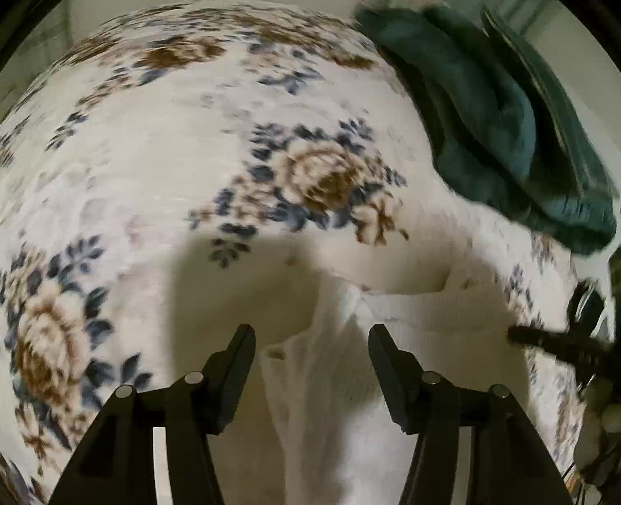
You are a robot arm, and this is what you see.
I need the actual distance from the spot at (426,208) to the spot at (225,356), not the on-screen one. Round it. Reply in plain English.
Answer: I get 11 in.
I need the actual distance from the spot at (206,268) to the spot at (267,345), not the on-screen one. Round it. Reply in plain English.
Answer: I get 3 in.
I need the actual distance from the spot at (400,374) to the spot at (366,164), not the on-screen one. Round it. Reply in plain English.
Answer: I get 10 in.
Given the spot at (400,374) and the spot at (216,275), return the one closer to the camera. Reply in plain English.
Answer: It's the spot at (400,374).
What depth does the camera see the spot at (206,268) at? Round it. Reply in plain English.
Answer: 7 in, roughly.
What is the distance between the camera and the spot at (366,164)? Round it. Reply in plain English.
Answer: It's 11 in away.
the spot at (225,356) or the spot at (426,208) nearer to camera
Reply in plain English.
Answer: The spot at (225,356) is closest.
